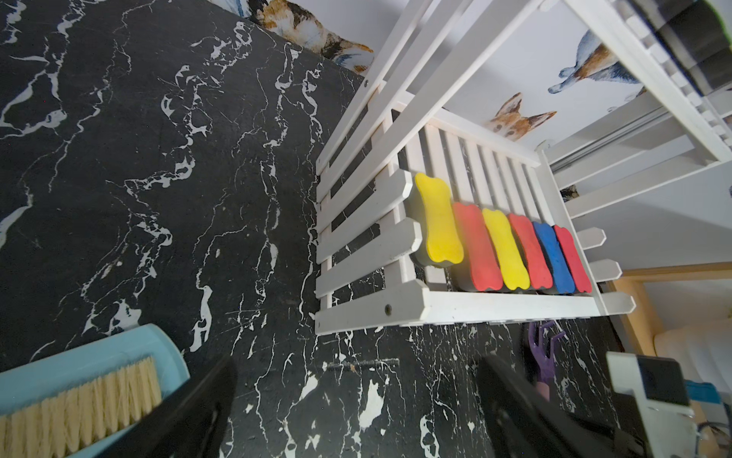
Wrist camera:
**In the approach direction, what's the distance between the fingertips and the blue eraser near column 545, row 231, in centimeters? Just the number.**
17.4

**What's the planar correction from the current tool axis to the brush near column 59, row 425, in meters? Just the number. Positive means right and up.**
[-0.195, -0.098]

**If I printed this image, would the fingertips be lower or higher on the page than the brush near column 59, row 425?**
higher

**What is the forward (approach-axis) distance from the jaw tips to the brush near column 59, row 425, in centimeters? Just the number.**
3.1

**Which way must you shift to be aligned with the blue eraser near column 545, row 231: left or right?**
right

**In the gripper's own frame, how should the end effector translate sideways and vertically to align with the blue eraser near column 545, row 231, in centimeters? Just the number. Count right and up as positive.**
[19.7, -4.0]

